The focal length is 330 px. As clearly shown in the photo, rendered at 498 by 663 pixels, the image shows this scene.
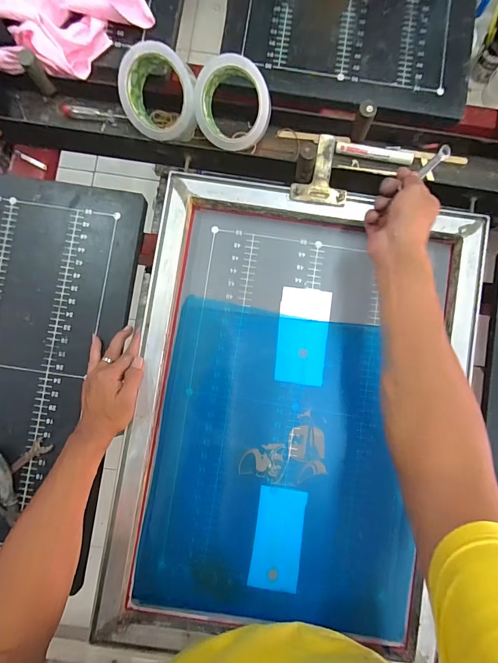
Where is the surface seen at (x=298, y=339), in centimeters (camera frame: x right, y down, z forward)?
(7.7, 2.0, 48.8)

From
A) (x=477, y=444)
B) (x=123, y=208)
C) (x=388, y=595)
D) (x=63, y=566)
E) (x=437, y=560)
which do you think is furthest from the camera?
(x=123, y=208)

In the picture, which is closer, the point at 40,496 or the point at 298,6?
the point at 40,496

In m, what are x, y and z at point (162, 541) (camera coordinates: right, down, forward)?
(-0.122, 0.307, 0.432)

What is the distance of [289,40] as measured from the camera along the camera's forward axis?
0.60 meters

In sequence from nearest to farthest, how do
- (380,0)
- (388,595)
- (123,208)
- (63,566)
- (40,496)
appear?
(63,566)
(40,496)
(388,595)
(123,208)
(380,0)

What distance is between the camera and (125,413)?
1.423 feet

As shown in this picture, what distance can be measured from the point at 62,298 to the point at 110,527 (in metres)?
0.34

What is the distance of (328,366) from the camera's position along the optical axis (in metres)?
0.48

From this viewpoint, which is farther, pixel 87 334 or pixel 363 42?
pixel 363 42

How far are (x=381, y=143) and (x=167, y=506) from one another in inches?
24.88

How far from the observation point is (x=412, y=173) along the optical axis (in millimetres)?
409

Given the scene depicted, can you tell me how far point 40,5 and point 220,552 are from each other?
2.851 feet

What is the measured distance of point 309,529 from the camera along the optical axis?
429 mm

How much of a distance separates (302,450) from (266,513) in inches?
4.13

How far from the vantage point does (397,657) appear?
0.38 meters

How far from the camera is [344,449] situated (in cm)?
44.8

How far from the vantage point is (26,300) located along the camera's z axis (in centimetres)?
52.1

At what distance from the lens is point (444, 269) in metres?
0.50

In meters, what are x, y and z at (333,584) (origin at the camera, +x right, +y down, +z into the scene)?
(0.123, 0.372, 0.417)

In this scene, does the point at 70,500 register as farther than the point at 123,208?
No

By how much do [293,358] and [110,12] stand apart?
1.985ft

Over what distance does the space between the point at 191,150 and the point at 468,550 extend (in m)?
0.58
